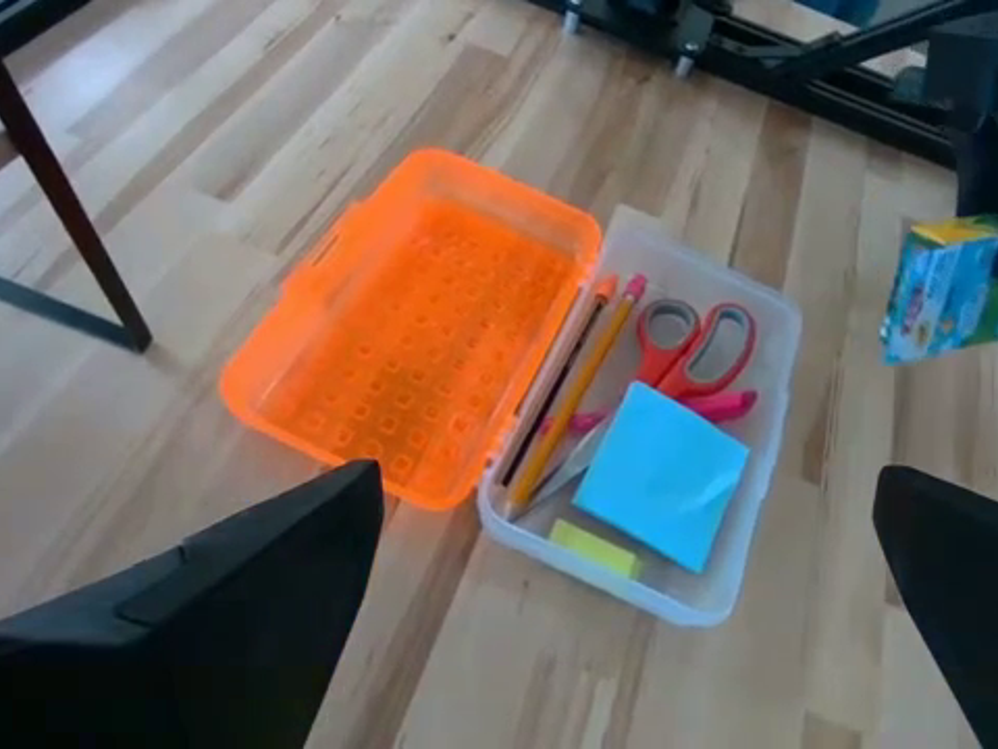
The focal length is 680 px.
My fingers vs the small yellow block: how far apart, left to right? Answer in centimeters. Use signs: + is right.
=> -0.5
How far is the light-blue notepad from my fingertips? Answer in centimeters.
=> 26.0
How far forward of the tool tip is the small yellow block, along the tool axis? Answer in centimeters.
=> 19.9
